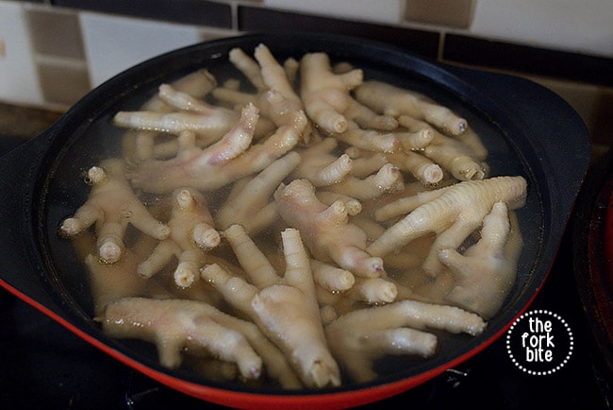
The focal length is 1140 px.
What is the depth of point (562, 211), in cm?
61.6
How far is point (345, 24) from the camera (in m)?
0.776
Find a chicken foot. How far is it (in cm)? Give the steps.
Position in the image: (281, 305)
Opposite edges: (232, 230), (334, 384)
Span in pixels = √((334 - 232)² + (384 - 230)²) = 185 px
Real span ≈ 9.5 cm
Distance = focal length × real span / span in pixels = 1140 × 9.5 / 185 = 58.5 cm
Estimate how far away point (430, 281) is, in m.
0.609
